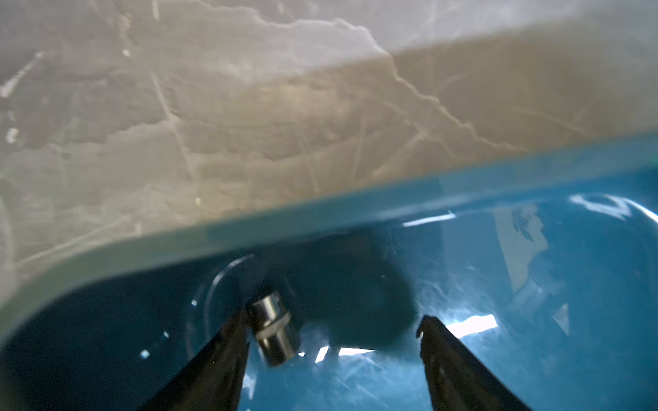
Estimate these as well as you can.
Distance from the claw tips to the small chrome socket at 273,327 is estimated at 2.3 centimeters.
